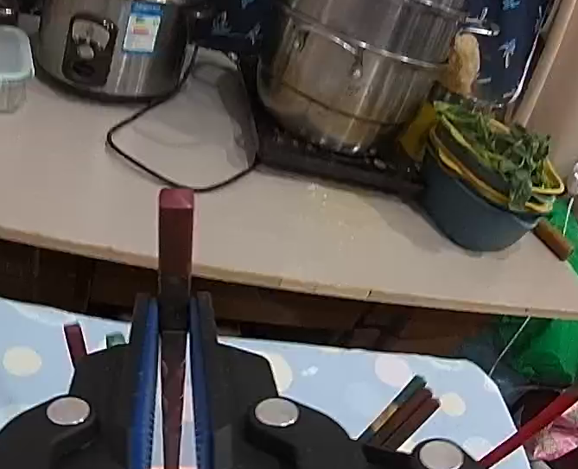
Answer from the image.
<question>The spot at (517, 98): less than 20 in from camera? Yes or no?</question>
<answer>No</answer>
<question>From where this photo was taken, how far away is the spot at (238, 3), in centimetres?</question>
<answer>99 cm, roughly.</answer>
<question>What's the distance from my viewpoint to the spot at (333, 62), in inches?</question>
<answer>Approximately 27 in.</answer>
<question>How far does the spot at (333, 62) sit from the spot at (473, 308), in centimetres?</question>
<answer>That's roughly 38 cm.</answer>
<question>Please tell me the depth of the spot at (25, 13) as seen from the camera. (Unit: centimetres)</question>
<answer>It's 82 cm away.</answer>
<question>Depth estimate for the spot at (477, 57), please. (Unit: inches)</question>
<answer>About 34 in.</answer>
